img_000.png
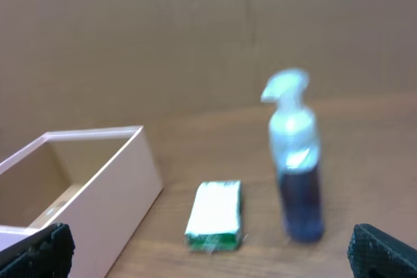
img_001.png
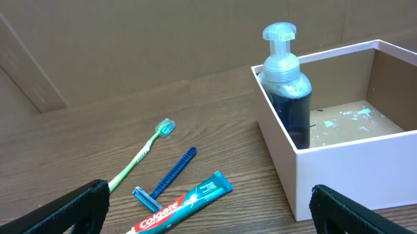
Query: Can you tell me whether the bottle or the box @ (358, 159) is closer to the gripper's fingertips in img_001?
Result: box
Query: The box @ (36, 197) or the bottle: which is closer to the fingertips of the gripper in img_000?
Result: bottle
